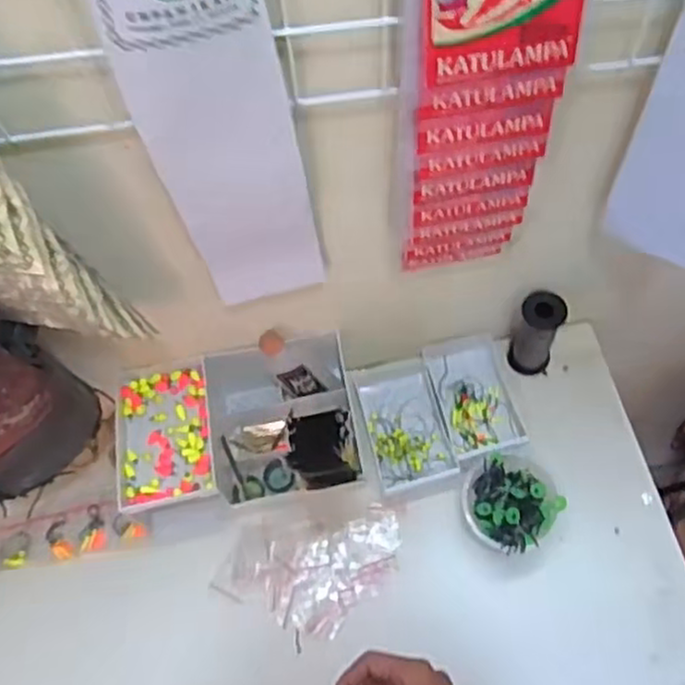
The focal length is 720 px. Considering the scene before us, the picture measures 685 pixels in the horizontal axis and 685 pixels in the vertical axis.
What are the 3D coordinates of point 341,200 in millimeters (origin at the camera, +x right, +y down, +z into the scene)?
(1, -118, 591)

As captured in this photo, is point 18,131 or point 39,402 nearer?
point 18,131

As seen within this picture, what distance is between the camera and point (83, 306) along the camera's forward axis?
0.530 meters

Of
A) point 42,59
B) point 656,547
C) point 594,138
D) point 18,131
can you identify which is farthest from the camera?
point 656,547

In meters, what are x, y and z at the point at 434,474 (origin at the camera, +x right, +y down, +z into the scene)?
(0.102, 0.142, 0.783)

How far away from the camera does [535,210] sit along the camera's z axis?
0.652 metres

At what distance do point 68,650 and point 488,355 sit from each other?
0.517m

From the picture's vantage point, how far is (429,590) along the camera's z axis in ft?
2.416

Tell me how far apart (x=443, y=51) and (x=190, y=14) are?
144 millimetres

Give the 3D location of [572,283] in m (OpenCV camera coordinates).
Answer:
(0.258, -0.066, 0.773)

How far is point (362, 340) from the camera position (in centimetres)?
78.3

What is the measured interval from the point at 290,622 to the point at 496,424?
295 mm

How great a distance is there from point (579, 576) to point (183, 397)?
0.442m

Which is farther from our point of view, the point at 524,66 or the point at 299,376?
the point at 299,376

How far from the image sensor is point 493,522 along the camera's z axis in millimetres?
723

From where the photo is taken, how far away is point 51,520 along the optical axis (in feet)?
2.619

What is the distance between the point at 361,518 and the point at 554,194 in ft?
1.281

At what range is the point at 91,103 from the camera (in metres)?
0.458

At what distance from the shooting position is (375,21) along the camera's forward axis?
1.381 ft

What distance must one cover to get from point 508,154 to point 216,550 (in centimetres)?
50.2

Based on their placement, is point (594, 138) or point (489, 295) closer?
point (594, 138)

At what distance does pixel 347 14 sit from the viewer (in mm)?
418

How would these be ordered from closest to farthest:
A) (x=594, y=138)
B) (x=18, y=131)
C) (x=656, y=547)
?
1. (x=18, y=131)
2. (x=594, y=138)
3. (x=656, y=547)
